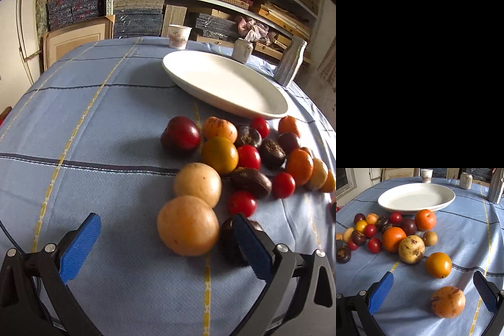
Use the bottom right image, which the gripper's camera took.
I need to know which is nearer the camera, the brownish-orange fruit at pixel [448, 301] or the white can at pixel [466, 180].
the brownish-orange fruit
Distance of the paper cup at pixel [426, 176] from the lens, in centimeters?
46.1 cm
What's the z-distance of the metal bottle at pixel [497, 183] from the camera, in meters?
0.301 m
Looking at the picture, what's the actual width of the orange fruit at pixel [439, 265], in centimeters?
3.8 cm
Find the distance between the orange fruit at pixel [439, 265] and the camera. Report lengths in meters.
0.130 m
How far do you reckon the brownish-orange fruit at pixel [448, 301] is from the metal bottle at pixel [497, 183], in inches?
18.4 in
